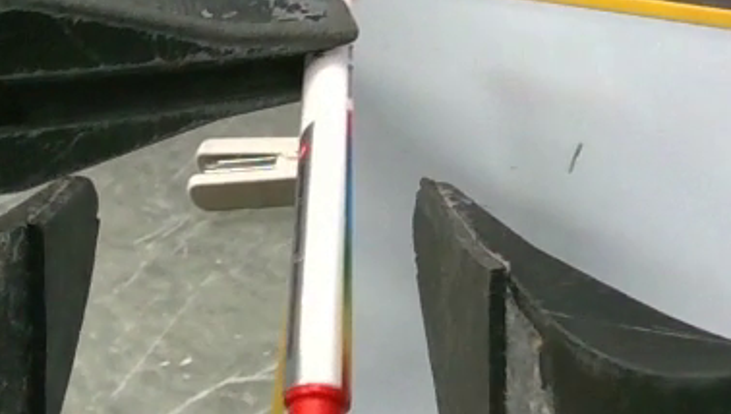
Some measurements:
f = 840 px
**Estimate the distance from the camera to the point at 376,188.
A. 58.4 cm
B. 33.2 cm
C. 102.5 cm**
B

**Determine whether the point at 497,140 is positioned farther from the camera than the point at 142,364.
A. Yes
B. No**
B

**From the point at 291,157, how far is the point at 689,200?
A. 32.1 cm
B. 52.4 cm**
A

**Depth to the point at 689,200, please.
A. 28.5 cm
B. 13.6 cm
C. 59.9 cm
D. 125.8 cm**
A

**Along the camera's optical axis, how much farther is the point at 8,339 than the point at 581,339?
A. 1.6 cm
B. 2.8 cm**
B

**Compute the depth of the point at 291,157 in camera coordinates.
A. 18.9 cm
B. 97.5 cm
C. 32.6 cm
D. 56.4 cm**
D

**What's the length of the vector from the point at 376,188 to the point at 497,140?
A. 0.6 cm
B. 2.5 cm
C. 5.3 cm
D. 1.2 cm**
C

